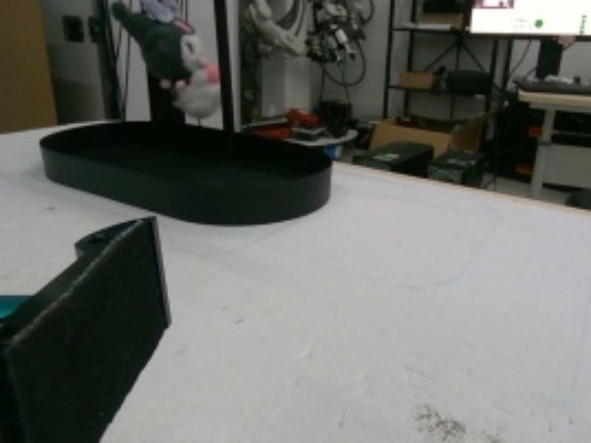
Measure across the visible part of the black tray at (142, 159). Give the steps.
Physical size ≈ 25.4 cm
Opposite edges: (43, 152), (329, 193)
Size in pixels = √((329 - 43)² + (193 - 152)²) = 289 px
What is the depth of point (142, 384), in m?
0.191
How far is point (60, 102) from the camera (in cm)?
232.0
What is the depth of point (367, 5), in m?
3.275
